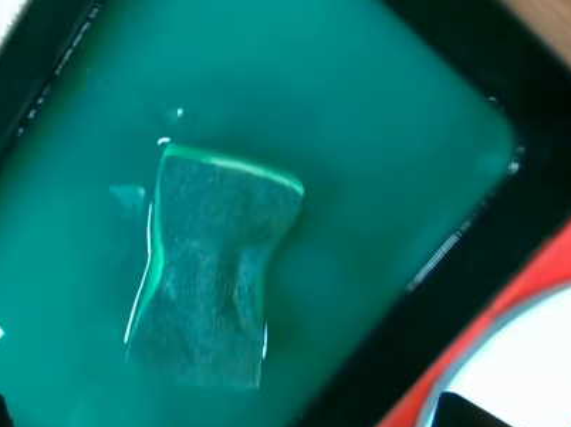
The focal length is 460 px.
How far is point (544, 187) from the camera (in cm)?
17.9
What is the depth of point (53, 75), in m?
0.176
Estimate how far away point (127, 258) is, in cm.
19.7
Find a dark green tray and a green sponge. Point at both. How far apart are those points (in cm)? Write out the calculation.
Dark green tray: pixel (53, 185), depth: about 18.7 cm
Green sponge: pixel (212, 267), depth: about 17.6 cm
Gap across the image: about 7.3 cm
Depth gap = 18.7 - 17.6 = 1.1 cm
Total distance = sqrt(gap across the image^2 + depth gap^2) = sqrt(7.3^2 + 1.1^2) = 7.4 cm
